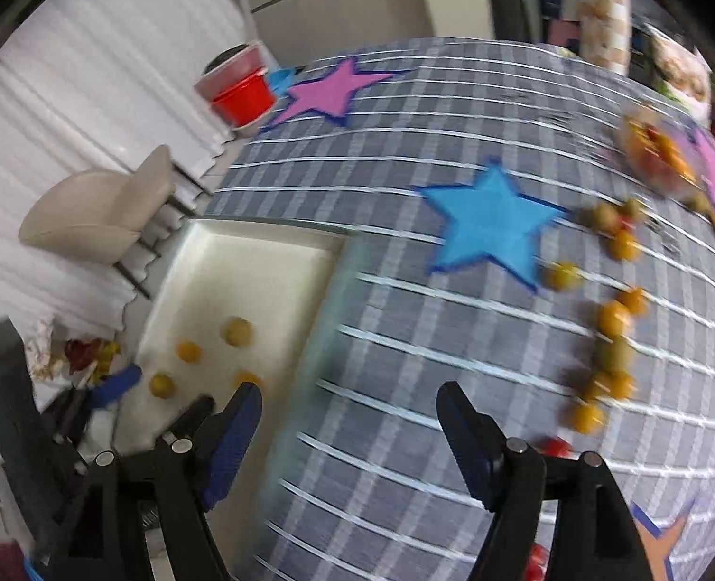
Prompt: More than 500mm between the camera and the point at (421,338)?
a) Yes
b) No
Response: b)

Prompt: For this image, determine the depth of the blue star at pixel (488,224).
a) 451mm
b) 207mm
c) 984mm
Response: b)

Prompt: Which is at a greater distance from the camera, the point at (326,154) or the point at (118,397)?
a) the point at (326,154)
b) the point at (118,397)
Response: a)

Prompt: Which one is more in the foreground, the grey checked tablecloth at pixel (403,319) or the point at (358,75)?
a) the grey checked tablecloth at pixel (403,319)
b) the point at (358,75)
Response: a)

Prompt: Is the point at (538,362) or the point at (330,271) the nearer one?
a) the point at (538,362)
b) the point at (330,271)
Response: a)

Prompt: What's the 3D distance the blue star at pixel (488,224) to the grey checked tablecloth at pixel (403,319)?
a) 101mm
b) 23mm
c) 209mm
d) 48mm
Response: a)

Prompt: How far from the camera would you say the point at (134,440) is?
a) 233mm
b) 121mm
Response: a)

